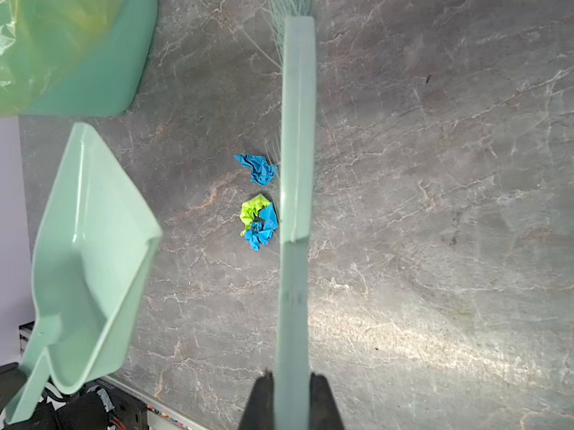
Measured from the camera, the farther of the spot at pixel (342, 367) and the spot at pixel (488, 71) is the spot at pixel (342, 367).
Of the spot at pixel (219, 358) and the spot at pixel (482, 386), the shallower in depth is the spot at pixel (482, 386).
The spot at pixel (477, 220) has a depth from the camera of 26 cm.
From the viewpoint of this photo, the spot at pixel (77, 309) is 27 cm away.
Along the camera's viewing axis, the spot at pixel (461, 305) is 27 cm out.
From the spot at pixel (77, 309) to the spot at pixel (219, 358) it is 19 cm.
